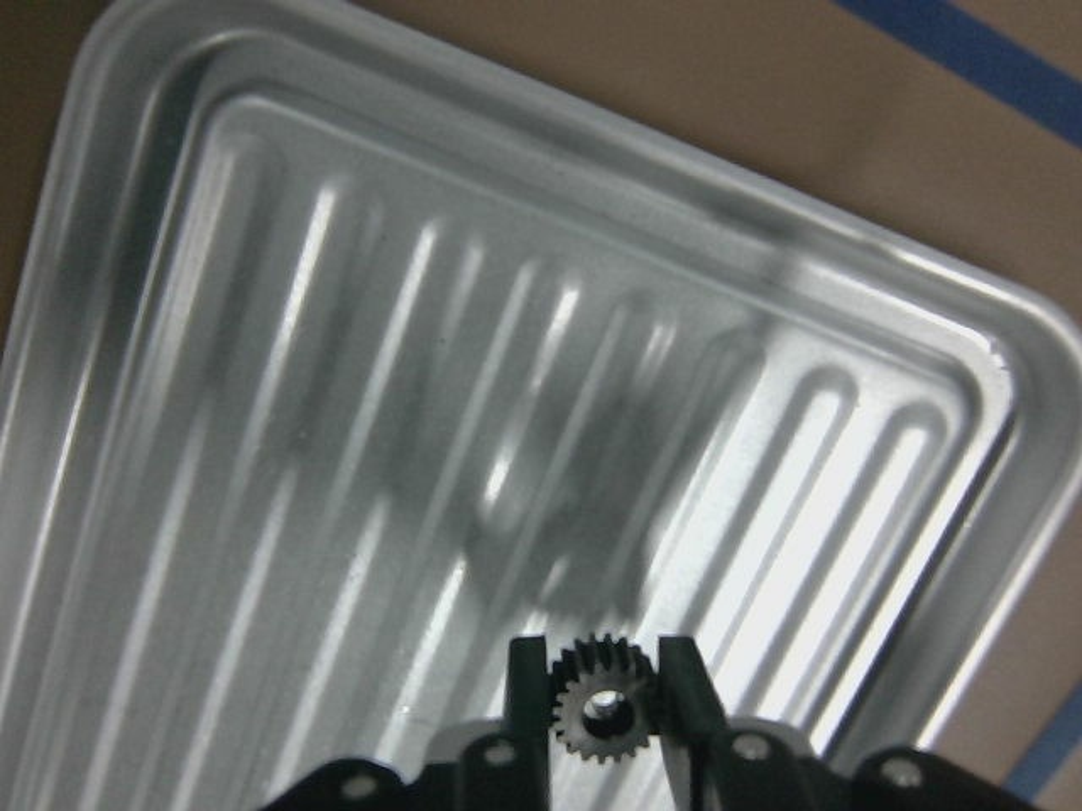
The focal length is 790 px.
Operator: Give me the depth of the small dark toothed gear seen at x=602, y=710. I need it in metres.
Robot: Around 0.14 metres
